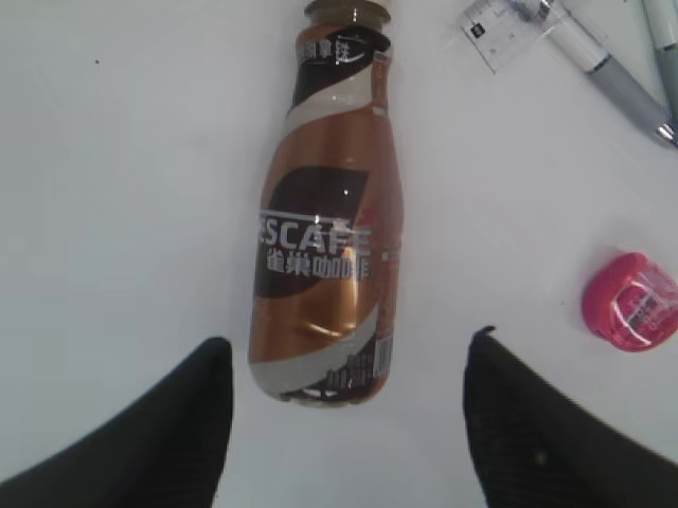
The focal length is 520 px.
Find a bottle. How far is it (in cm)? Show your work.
Position in the image: (331, 219)
Endpoints: (262, 196), (402, 207)
Span in pixels = √((402 − 262)² + (207 − 196)²) = 140 px
True span ≈ 5.4 cm
Distance from the camera = focal length × true span ÷ span in pixels = 520 × 5.4 ÷ 140 = 20.1 cm
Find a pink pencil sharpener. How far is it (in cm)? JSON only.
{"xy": [629, 306], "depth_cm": 23.5}
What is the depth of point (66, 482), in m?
0.066
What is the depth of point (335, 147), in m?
0.186
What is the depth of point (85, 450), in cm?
7.4
